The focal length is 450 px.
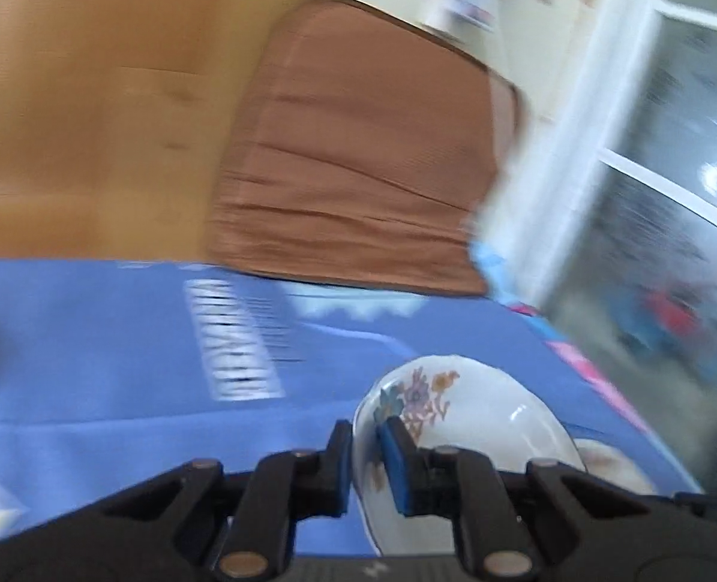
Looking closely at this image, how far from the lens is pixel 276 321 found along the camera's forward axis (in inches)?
15.06

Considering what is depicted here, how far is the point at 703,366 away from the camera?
0.447 meters

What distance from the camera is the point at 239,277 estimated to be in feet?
1.455

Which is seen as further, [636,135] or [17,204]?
[636,135]

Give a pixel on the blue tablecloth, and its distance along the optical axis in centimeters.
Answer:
(95, 347), 28.3 centimeters

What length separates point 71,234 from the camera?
404mm

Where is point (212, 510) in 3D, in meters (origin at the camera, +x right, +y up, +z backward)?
(-0.030, -0.043, -0.078)

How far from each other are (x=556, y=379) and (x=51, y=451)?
1.430 feet

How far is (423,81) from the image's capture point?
0.482 meters

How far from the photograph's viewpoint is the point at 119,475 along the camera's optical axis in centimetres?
20.0

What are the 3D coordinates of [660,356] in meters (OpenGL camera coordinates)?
(0.416, -0.084, -0.510)

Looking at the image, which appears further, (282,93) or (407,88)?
(407,88)

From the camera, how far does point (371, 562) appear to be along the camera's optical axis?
0.188ft

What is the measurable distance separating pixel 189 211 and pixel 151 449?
1.044 ft

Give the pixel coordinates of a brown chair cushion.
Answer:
(365, 167)

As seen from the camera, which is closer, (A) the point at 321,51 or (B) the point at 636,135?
(A) the point at 321,51

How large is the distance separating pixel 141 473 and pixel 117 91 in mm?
373

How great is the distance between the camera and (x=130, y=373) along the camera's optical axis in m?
0.272

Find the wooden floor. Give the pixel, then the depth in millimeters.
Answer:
[35, 65], 320 millimeters

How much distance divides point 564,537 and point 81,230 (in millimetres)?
494
